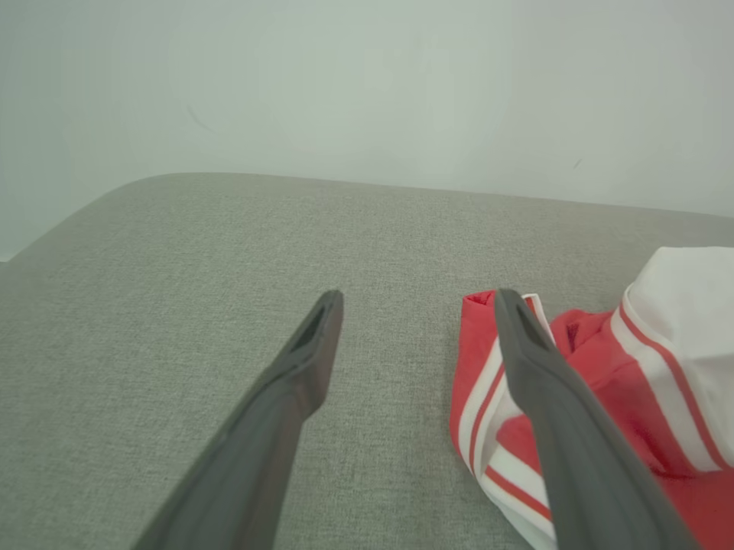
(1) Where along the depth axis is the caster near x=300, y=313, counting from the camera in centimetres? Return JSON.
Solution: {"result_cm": null}
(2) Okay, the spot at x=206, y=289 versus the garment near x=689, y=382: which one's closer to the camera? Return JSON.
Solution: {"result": "garment near x=689, y=382"}
